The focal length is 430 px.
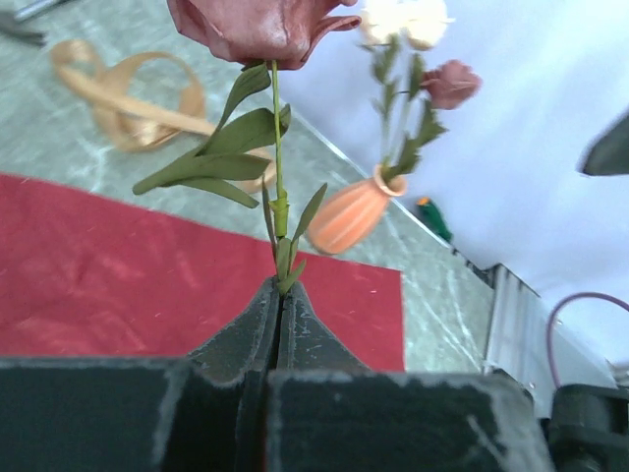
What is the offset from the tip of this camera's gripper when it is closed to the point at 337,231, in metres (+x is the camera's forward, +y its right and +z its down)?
(0.312, 0.035, -0.023)

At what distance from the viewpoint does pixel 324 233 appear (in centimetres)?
47.1

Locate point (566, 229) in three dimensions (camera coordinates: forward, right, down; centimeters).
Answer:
(61.3, 36.1, -0.9)

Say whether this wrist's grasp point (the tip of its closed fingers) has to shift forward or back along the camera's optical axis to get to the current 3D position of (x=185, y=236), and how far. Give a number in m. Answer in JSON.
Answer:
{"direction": "forward", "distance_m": 0.256}

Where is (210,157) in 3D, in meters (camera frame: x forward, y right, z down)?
(0.137, -0.034, -0.025)

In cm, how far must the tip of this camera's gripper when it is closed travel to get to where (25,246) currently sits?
28.8

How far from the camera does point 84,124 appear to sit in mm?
417

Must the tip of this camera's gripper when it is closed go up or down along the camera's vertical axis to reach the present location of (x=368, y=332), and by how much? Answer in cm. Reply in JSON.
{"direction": "down", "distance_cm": 8.9}

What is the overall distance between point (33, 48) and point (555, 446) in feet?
2.147

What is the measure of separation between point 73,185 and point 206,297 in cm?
16.0

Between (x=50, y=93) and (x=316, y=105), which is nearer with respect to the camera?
(x=50, y=93)

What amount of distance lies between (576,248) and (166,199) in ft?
1.876

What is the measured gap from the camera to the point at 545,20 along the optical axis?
46.7cm

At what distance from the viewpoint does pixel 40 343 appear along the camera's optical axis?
12.16 inches

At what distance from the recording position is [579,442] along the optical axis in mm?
391

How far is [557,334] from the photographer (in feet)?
2.249

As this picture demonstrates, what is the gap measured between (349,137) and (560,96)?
0.915 feet

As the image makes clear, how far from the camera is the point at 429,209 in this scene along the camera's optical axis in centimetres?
66.1

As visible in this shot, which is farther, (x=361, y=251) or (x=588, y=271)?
(x=588, y=271)

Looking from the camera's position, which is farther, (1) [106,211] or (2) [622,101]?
(2) [622,101]

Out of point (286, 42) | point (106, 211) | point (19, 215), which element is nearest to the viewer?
point (286, 42)

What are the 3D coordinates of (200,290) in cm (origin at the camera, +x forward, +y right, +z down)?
(39.5, -10.7, 5.1)

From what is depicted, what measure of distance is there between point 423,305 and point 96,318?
385mm

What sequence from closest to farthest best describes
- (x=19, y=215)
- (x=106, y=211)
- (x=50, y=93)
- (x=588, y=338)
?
1. (x=19, y=215)
2. (x=106, y=211)
3. (x=50, y=93)
4. (x=588, y=338)

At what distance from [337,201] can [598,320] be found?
1.712 feet

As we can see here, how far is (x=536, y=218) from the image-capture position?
62.0 cm

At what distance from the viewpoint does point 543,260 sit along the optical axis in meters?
0.661
